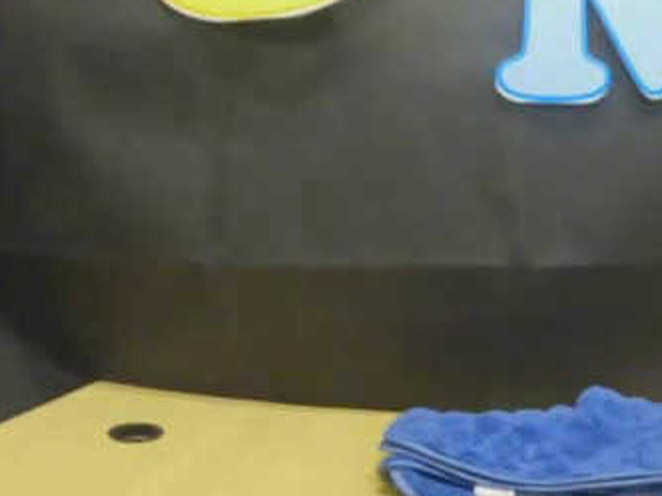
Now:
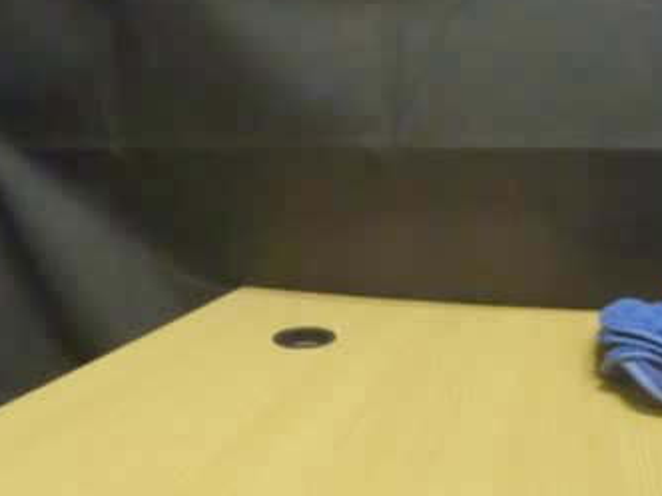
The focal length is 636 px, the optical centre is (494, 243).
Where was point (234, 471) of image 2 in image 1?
out of view
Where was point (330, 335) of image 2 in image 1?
[158, 431]
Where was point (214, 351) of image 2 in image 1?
[53, 441]
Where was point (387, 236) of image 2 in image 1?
[215, 339]
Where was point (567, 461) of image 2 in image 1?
out of view
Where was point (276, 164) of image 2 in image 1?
[117, 271]
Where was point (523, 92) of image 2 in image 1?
[330, 208]
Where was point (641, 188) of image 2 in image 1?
[442, 297]
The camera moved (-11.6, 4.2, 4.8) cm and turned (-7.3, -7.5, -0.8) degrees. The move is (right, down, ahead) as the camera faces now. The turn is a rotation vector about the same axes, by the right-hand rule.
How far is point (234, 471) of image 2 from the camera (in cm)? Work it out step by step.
Same point in image 1: out of view, so can't triangulate
Depth by eye ≈ 32.0 cm
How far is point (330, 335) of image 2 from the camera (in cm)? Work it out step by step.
Same point in image 1: (158, 431)
Lens distortion: too large to triangulate
Depth by eye ≈ 57.5 cm
